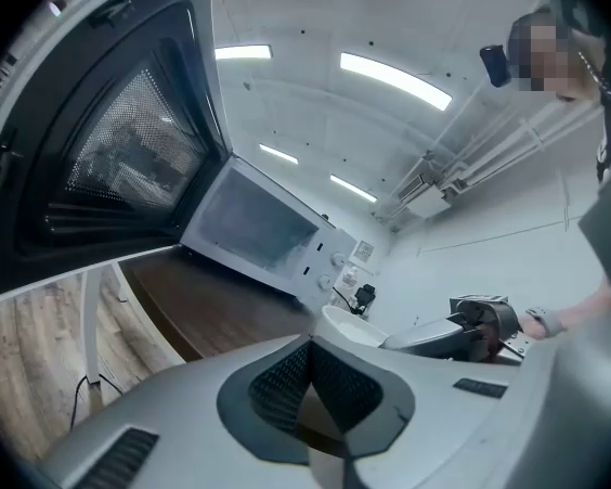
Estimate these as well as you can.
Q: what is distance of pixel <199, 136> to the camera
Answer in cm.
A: 18.9
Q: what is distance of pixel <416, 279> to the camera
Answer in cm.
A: 245.7
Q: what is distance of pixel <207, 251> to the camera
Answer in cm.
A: 34.8
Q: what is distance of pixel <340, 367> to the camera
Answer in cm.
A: 6.9
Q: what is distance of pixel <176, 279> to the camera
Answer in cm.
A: 21.0
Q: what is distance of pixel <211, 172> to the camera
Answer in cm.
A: 29.5
